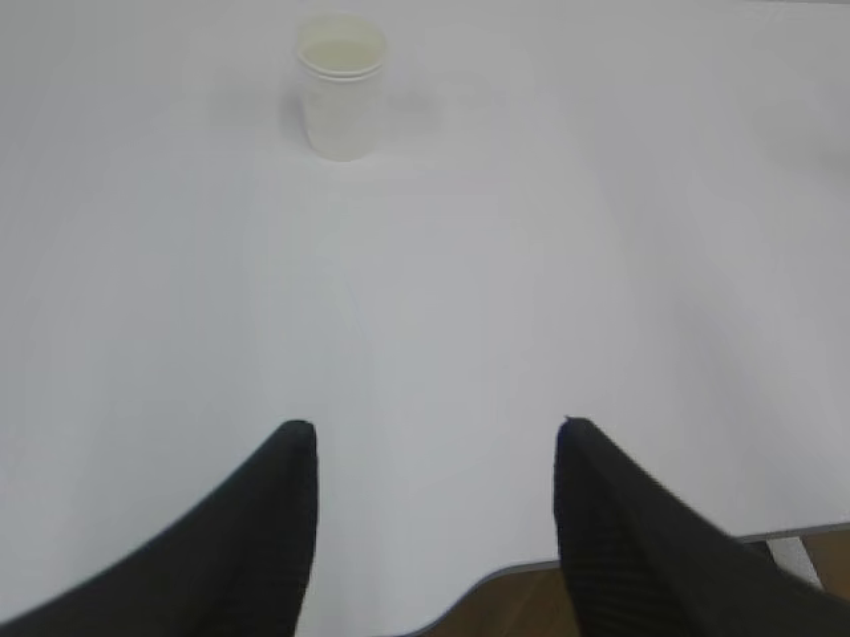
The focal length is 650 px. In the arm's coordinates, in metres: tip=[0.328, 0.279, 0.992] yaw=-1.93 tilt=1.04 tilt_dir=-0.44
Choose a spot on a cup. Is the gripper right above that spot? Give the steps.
Cup: at (343, 85)
Spot straight below the gripper: below the picture
Error right in the picture ≈ -0.041 m
Error up in the picture ≈ 0.338 m
Picture right, in the arm's axes = (cos(yaw), sin(yaw)) = (cos(-1.93), sin(-1.93)) = (-0.352, -0.936)
Picture up, in the arm's axes = (-sin(yaw), cos(yaw)) = (0.936, -0.352)
Move = error right × picture right + error up × picture up = -0.041 × (-0.352, -0.936) + 0.338 × (0.936, -0.352) = (0.331, -0.081) m
Target = tip + move = (0.328, 0.279) + (0.331, -0.081) = (0.659, 0.198) m
Length of the move = √(0.331² + (-0.081)²) = 0.341 m
Lined up (within 0.02 m)? 0.341 ≥ 0.02, so no
